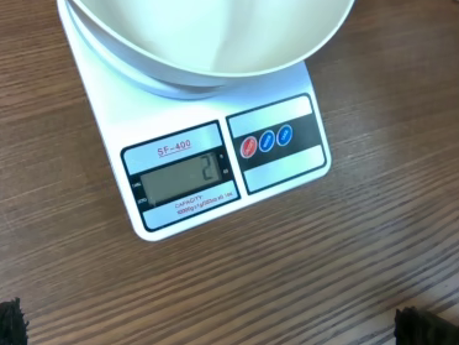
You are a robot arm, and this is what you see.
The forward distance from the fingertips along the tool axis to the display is 16 centimetres.
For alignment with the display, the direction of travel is left.
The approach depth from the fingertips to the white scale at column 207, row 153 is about 17 centimetres.
